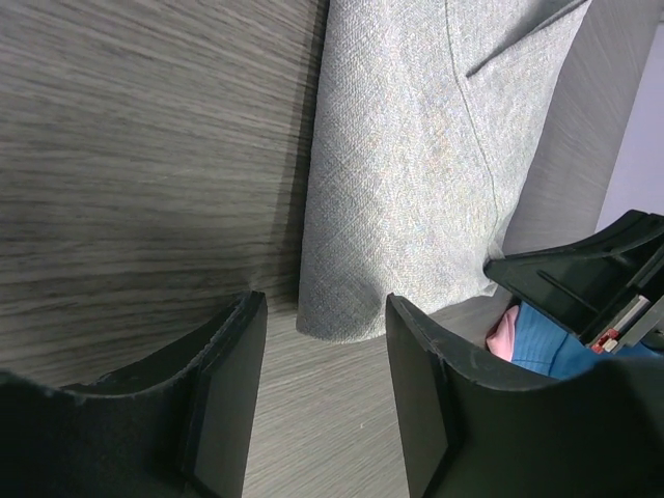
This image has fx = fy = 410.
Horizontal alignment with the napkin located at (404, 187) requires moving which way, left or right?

Right.

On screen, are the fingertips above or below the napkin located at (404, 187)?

Below.

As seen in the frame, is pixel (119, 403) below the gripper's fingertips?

Yes.

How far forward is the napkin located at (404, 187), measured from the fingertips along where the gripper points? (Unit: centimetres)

Roughly 5.9 cm.

